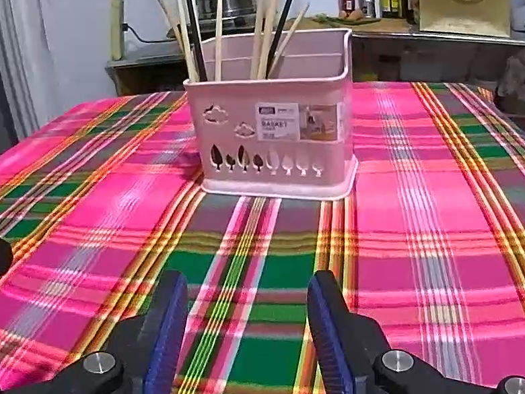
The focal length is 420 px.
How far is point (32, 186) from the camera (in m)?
0.478
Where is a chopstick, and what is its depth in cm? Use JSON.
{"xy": [267, 62], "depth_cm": 36.7}
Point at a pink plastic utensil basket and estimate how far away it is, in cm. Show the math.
Location: (278, 136)
Opposite edges: (193, 122), (350, 113)
Span in pixels = √((350 - 193)² + (122 - 113)²) = 157 px
Actual span ≈ 14.4 cm
Distance = focal length · actual span / span in pixels = 420 · 14.4 / 157 = 38.5 cm
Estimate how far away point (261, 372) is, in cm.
21.1
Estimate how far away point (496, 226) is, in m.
0.290
